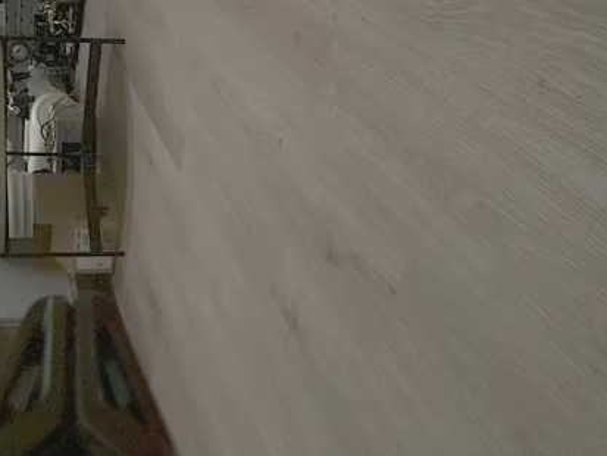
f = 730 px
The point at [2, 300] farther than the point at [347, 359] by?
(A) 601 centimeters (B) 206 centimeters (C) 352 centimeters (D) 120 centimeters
D
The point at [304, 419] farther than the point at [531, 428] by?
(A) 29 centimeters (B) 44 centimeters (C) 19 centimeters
B
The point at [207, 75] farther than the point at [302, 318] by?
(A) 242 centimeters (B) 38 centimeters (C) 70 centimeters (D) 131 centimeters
B
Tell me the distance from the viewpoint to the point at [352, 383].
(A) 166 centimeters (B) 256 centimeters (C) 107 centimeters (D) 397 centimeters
C
